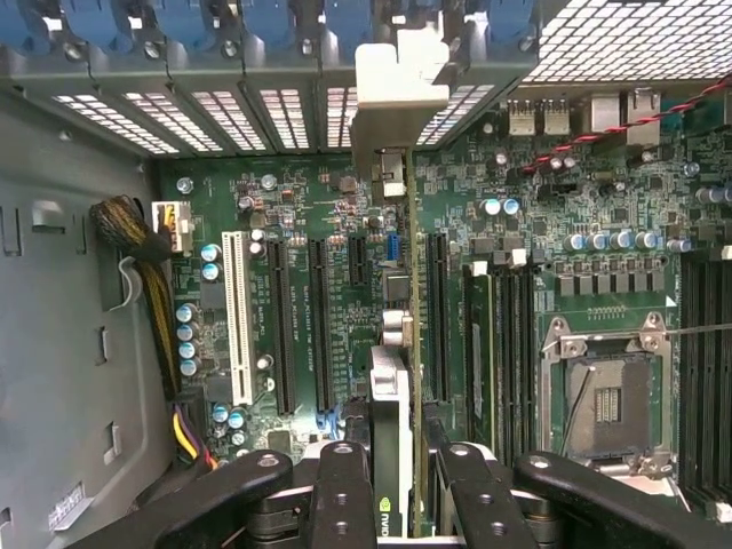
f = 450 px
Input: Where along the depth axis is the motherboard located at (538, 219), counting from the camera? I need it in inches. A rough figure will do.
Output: 9 inches.
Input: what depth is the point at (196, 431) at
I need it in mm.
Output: 199 millimetres.
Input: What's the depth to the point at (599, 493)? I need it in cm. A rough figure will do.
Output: 9 centimetres.
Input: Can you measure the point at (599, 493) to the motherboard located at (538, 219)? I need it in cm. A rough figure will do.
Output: 18 centimetres.
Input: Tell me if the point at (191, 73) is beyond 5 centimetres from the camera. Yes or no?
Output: Yes.
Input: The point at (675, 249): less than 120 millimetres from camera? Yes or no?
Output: No.
